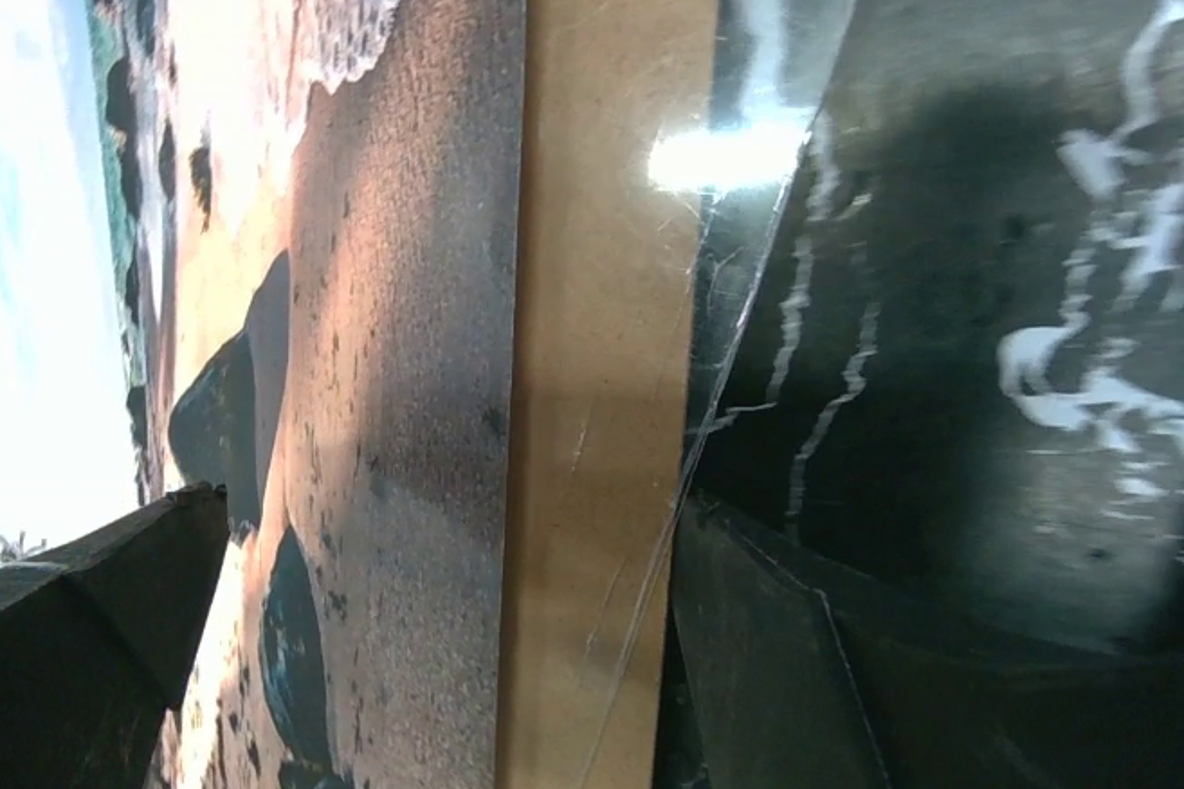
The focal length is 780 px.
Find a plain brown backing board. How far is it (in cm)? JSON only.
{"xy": [619, 24], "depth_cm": 13.6}
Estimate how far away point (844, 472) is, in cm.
13.7
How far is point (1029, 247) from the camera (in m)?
0.12
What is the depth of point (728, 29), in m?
0.13
